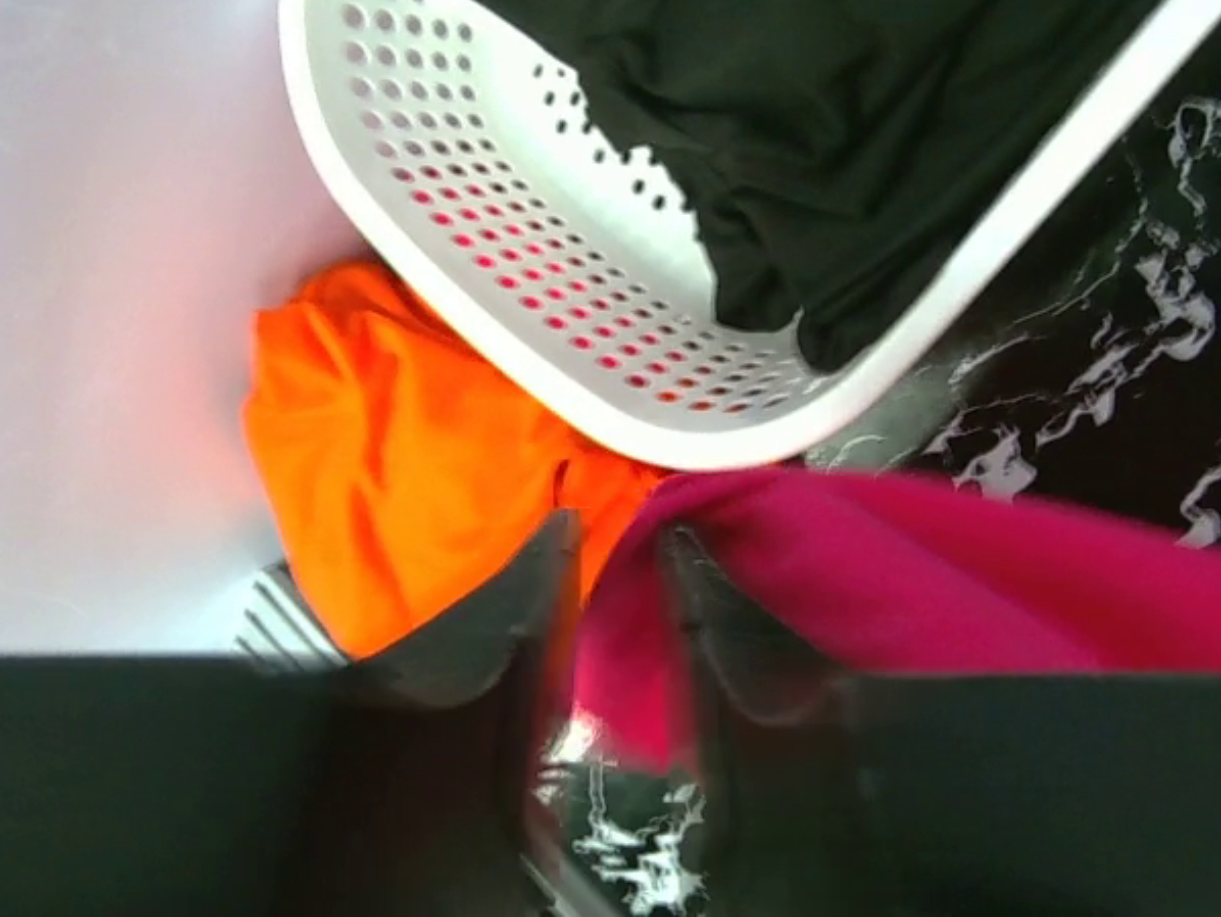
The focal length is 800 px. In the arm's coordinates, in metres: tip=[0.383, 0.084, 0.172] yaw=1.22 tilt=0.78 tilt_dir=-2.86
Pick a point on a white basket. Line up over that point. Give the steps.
White basket: pixel (482, 244)
Spot straight below the gripper: (766, 443)
Error right in the picture ~ -0.117 m
Error up in the picture ~ 0.048 m
Picture right, in the arm's axes = (cos(yaw), sin(yaw)) = (cos(1.22), sin(1.22)) = (0.344, 0.939)
Picture up, in the arm's axes = (-sin(yaw), cos(yaw)) = (-0.939, 0.344)
Move = error right * picture right + error up * picture up = -0.117 * (0.344, 0.939) + 0.048 * (-0.939, 0.344) = (-0.085, -0.093) m
Goal = tip + move = (0.383, 0.084) + (-0.085, -0.093) = (0.298, -0.009) m
Length of the move = sqrt((-0.085)**2 + (-0.093)**2) = 0.126 m
Lined up to begin with (within 0.02 m)? 0.126 >= 0.02, so no
